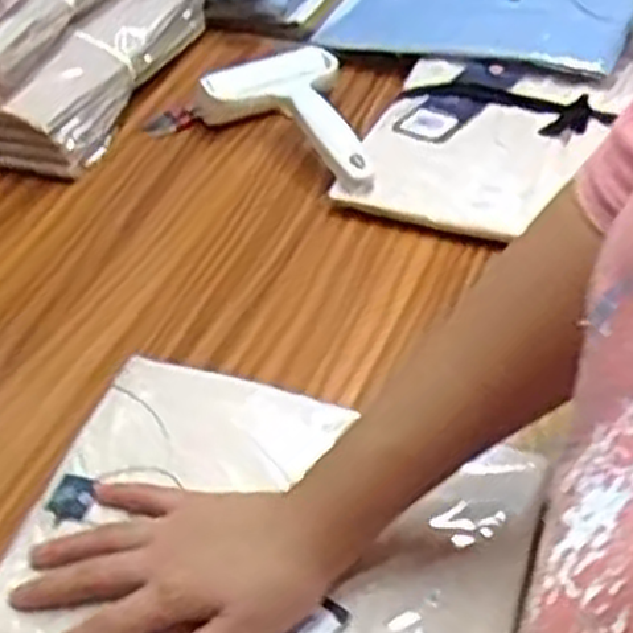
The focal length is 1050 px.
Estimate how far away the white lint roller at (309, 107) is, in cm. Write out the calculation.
Endpoints: (195, 89), (373, 170)
True size ≈ 15.6 cm
Size in the image = √((373 - 195)² + (170 - 89)²) = 196 px
Depth = focal length · true size / size in the image = 1050 · 15.6 / 196 = 83.6 cm
